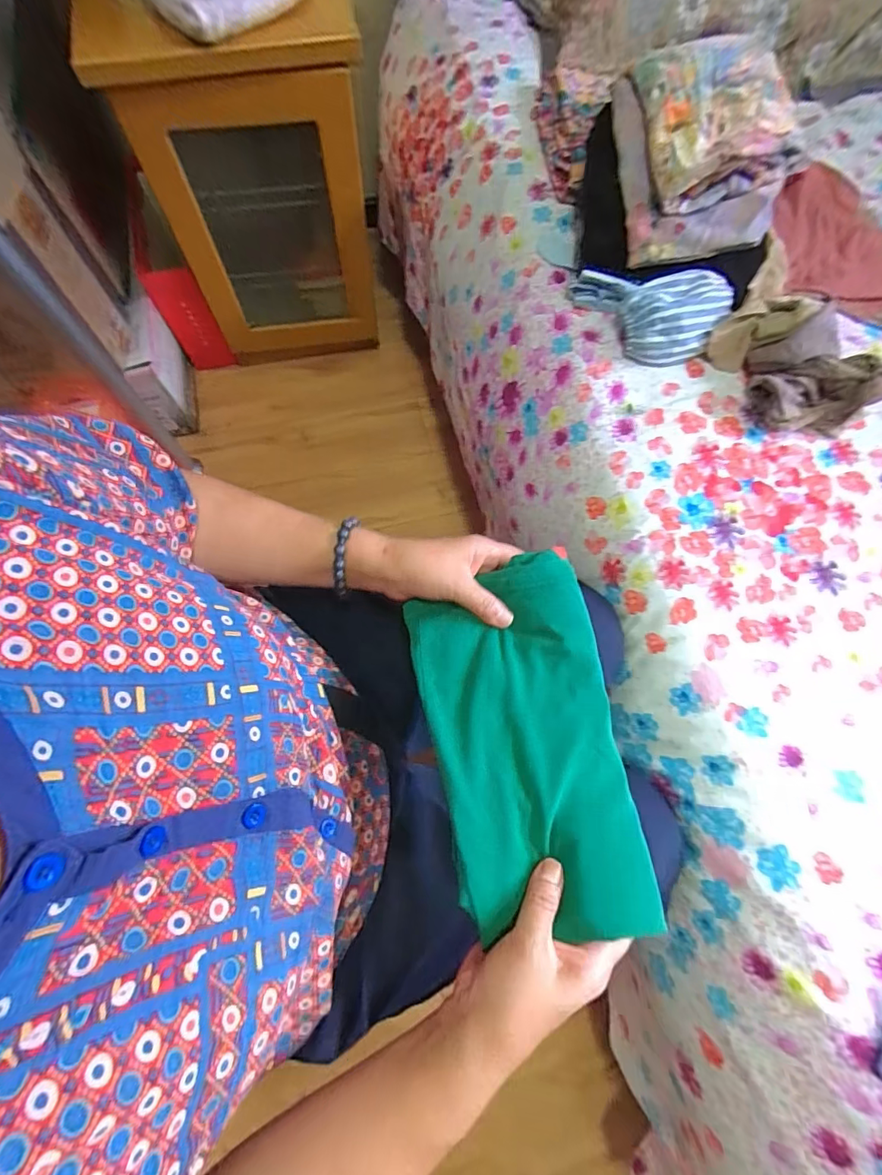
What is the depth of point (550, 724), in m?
0.335
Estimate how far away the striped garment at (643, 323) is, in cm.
57.5
